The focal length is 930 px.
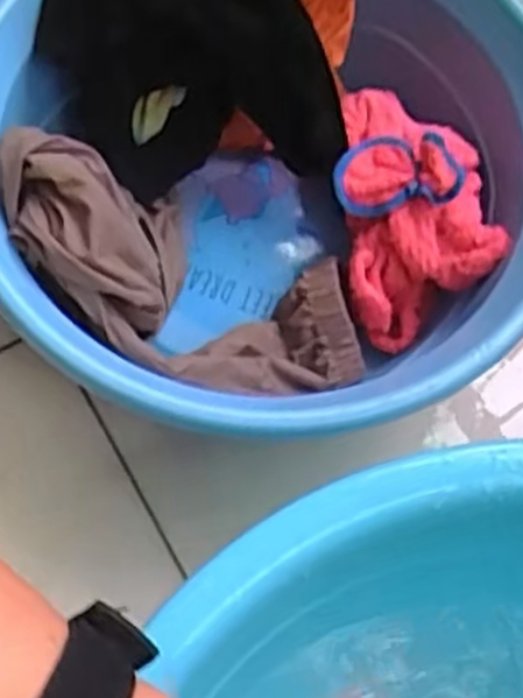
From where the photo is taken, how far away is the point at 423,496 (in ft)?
1.36

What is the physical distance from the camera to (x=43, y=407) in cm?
58.7

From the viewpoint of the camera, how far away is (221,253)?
2.041 feet

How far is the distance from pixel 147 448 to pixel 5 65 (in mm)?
248

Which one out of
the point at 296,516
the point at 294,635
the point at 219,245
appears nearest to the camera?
the point at 296,516

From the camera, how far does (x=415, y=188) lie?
22.18 inches

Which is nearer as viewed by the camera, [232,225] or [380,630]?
[380,630]

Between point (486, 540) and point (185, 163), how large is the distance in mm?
309

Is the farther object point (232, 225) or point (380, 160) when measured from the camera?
point (232, 225)

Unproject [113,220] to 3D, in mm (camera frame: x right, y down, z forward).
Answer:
(-80, -69, 495)

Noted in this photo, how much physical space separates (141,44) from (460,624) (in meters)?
0.37

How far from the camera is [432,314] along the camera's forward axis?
0.58 m

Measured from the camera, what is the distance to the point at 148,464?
58.9 centimetres

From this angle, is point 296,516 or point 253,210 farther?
point 253,210

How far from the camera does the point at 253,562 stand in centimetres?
39.1

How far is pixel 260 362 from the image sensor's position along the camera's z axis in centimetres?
56.6

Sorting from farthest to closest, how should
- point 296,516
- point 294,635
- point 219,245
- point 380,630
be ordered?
point 219,245 → point 380,630 → point 294,635 → point 296,516

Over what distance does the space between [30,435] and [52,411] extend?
2.1 centimetres

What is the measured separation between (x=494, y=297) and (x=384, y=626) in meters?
0.18

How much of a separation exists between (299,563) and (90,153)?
0.835ft

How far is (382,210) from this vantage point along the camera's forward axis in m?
0.57

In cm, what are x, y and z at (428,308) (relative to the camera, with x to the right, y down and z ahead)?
(10.0, -2.4, 58.1)

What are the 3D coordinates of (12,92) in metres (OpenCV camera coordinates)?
(-0.151, -0.155, 0.556)
